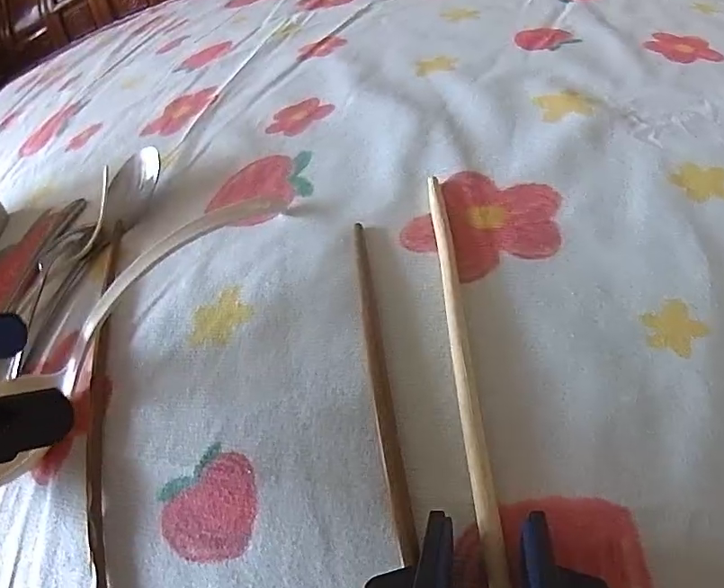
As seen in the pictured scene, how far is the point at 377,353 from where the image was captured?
6.47 inches

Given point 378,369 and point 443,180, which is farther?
point 443,180

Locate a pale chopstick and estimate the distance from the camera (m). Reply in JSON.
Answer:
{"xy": [467, 374], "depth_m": 0.149}

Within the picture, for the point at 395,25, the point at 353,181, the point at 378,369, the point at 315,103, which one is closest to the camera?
the point at 378,369

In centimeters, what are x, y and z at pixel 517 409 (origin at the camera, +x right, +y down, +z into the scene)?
(4.1, 3.0, 13.9)

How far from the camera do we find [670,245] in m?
0.161

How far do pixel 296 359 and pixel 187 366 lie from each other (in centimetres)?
4.3

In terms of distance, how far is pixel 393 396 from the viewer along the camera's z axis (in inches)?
6.03

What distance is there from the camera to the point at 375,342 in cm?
16.8

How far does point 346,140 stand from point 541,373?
15.2 centimetres

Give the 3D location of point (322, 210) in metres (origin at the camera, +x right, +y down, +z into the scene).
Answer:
(-0.016, -0.033, 0.219)

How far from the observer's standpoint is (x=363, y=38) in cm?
33.7

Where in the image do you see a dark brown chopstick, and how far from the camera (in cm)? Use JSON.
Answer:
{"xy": [381, 381], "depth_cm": 15.7}

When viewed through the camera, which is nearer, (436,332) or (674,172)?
(436,332)

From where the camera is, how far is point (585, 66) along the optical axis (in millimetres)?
252

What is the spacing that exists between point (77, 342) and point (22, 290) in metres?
0.092

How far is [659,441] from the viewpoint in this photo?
12.1 centimetres

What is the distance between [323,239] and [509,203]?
6.9 cm

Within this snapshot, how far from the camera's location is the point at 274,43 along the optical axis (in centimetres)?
37.7
